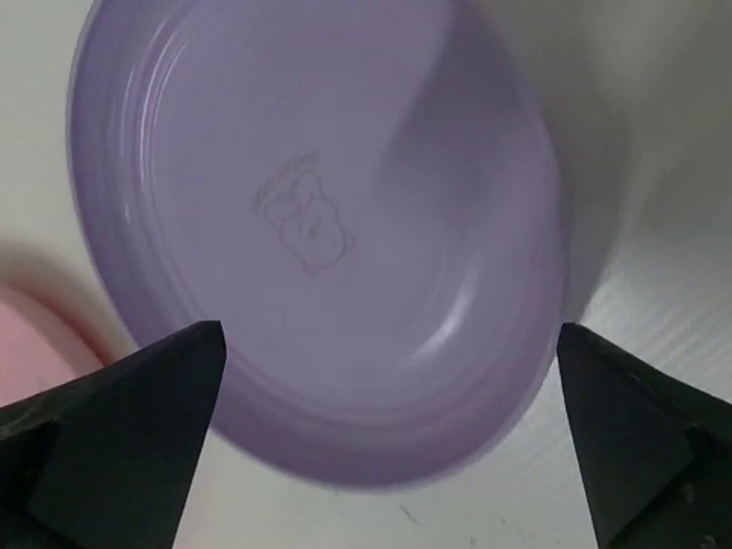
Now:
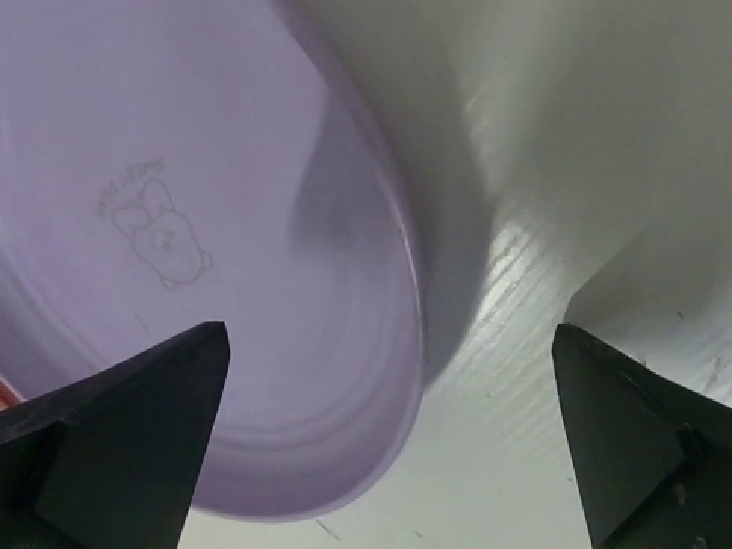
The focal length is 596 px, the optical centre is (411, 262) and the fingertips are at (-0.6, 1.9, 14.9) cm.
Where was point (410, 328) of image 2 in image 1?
[541, 299]
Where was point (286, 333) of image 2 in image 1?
[413, 309]
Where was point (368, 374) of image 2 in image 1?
[490, 348]
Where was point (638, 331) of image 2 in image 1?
out of view
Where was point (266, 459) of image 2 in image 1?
[373, 434]
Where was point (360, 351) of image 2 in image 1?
[486, 326]
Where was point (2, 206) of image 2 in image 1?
[165, 207]
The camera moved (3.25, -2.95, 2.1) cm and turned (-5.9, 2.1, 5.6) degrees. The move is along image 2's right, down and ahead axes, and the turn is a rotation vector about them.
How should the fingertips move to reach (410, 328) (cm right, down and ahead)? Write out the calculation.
Match in image 1: (541, 299)
Lens distortion: small
Corrected for the turn = (541, 299) rotated by (5.9, -2.1, -5.6) degrees = (518, 226)
Parallax in x = 518 - 410 = 108 px
Pixels from centre = 518 - 411 = 107 px
Depth = (focal length × move right - pixels from centre × move ahead) / parallax = (596 × 3.25 - 107 × 2.1) / 108 = (1937 - 224.7) / 108 = 1712.3 / 108 = 15.9 cm
Right of the camera = (x - centre x) × depth / focal length = (410 - 411) × 15.9 / 596 = 0.0 cm
Down from the camera = (y - centre y) × depth / focal length = (328 - 262) × 15.9 / 596 = 1.8 cm
Offset = (right, down, depth) - fingertips = (0.0, 1.8, 15.9) - (-0.6, 1.9, 14.9) = (0.6, -0.1, 1.0) cm
Is that point where the fingertips would close? maybe
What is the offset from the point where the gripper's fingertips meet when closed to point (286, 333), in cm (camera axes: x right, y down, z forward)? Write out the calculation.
Match in image 1: (413, 309)
Lens distortion: small
Corrected for the turn = (413, 309) rotated by (5.9, -2.1, -5.6) degrees = (393, 248)
Parallax in x = 393 - 286 = 107 px
Pixels from centre = 393 - 411 = -18 px
Depth = (focal length × move right - pixels from centre × move ahead) / parallax = (596 × 3.25 - (-18) × 2.1) / 107 = (1937 - (-37.8)) / 107 = 1974.8 / 107 = 18.5 cm
Right of the camera = (x - centre x) × depth / focal length = (286 - 411) × 18.5 / 596 = -3.9 cm
Down from the camera = (y - centre y) × depth / focal length = (333 - 262) × 18.5 / 596 = 2.2 cm
Offset = (right, down, depth) - fingertips = (-3.9, 2.2, 18.5) - (-0.6, 1.9, 14.9) = (-3.3, 0.3, 3.6) cm
Is that point where the fingertips would close? no
